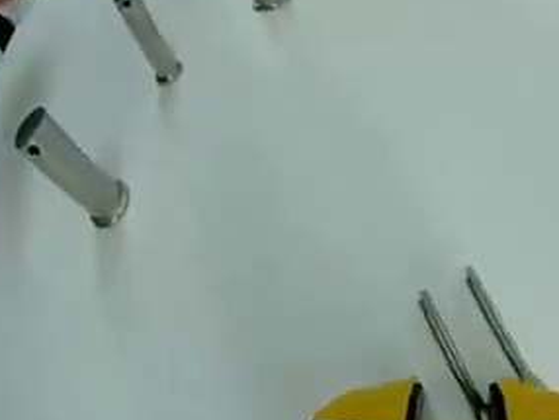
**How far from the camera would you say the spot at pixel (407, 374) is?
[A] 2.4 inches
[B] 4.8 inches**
[B] 4.8 inches

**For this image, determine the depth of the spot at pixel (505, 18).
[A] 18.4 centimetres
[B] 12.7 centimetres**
[A] 18.4 centimetres

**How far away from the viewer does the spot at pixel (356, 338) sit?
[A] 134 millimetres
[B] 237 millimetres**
[A] 134 millimetres

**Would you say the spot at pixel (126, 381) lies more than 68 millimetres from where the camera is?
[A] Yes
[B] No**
[A] Yes

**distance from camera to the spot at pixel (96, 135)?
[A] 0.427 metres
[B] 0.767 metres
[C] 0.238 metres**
[C] 0.238 metres

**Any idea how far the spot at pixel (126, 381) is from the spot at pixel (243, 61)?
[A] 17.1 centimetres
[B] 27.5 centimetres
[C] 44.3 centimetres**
[A] 17.1 centimetres

